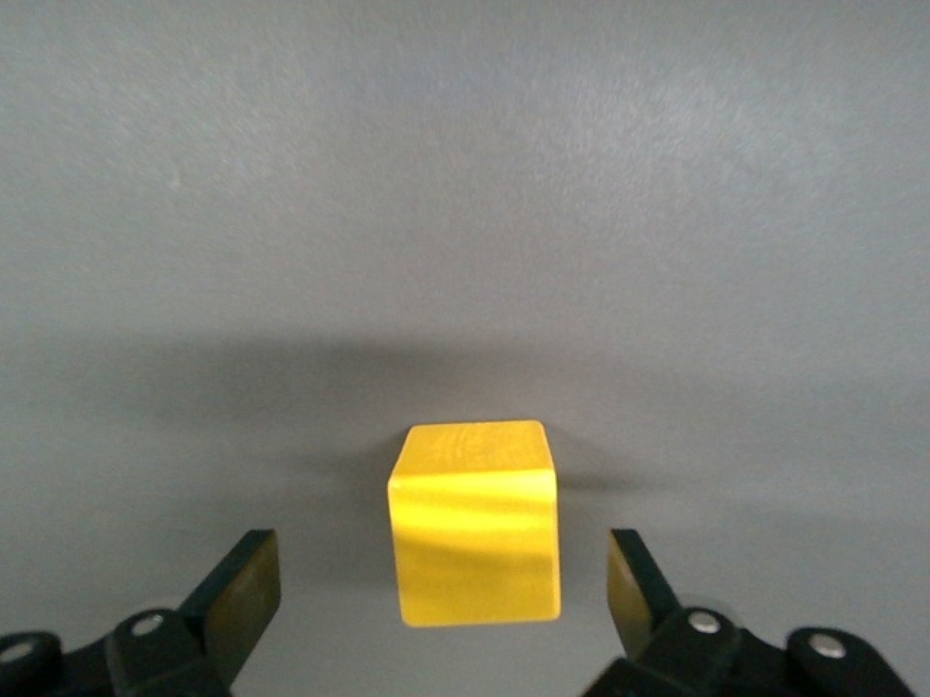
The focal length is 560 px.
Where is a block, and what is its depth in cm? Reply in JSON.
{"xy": [472, 485], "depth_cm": 16.2}
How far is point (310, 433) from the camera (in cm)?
21.8
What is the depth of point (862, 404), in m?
0.213
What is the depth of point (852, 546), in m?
0.223
